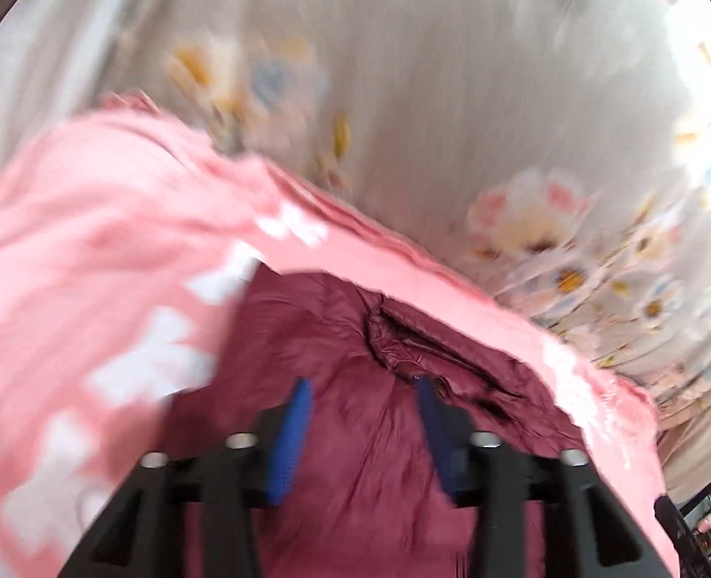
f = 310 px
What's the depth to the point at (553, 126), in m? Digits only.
0.308
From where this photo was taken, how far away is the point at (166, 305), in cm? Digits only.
25.5
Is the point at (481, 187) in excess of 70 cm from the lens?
Nope.
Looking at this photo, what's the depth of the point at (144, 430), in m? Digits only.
0.162
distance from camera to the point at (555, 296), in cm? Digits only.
51.6
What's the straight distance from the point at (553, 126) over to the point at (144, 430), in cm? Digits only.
54.9
